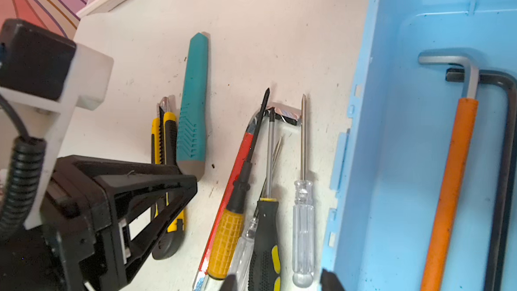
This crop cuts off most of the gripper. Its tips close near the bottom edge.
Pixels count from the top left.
Q1. To center the gripper's aim on the light-blue case at pixel [380, 51], which vertical direction in the camera picture?
A1. Camera frame says up.

Q2. Where's the orange-sleeved hex key at pixel [443, 215] relative to the claw, left or right?
A2. Easy: right.

Q3. How far are the pincers' tips from the black hex key at pixel [502, 224]?
A3. That's about 16.4 centimeters.

Q4. What is the remaining forward travel for the fingers to reach the orange-sleeved hex key at pixel [443, 215]?
A4. About 8.0 centimeters, forward only.

Q5. How far is the light-blue case at pixel [380, 51] displaced sideways from the gripper fingers?
A5. Approximately 7.1 centimeters to the right.

